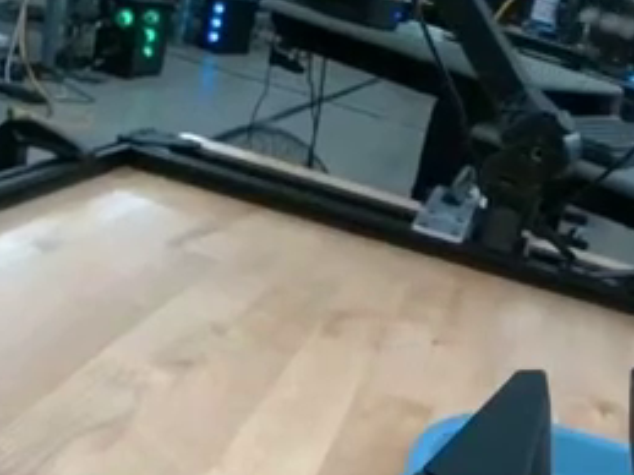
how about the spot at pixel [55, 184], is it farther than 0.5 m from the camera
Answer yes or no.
Yes
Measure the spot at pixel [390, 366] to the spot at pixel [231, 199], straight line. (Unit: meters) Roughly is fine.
0.3 m
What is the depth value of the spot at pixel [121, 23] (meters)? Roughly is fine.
5.2 m
